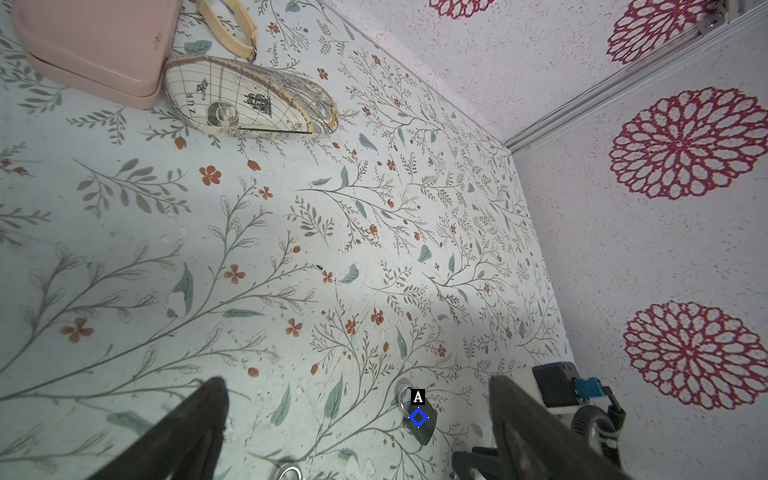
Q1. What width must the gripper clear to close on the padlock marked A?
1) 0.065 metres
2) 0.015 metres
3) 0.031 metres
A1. 3)

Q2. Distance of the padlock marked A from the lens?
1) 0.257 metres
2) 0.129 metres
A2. 1)

